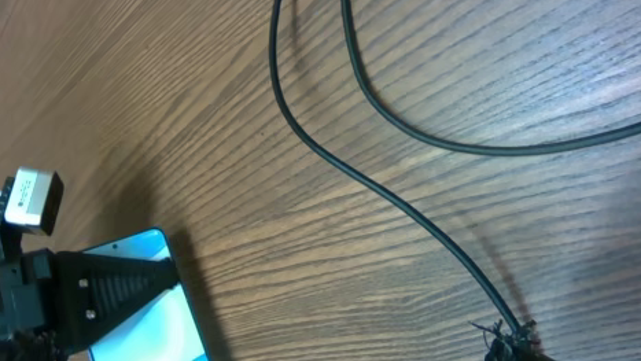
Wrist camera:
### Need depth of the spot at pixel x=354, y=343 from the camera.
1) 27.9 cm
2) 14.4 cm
1

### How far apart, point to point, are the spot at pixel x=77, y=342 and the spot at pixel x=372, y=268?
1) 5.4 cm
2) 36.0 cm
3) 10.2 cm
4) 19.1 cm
4

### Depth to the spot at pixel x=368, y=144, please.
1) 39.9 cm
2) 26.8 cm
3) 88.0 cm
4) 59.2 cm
2

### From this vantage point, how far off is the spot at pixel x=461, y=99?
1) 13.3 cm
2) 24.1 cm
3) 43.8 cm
2

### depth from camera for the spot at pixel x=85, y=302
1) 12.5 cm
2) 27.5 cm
2

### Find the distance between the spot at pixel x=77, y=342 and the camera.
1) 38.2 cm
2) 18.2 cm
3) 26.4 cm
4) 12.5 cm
3

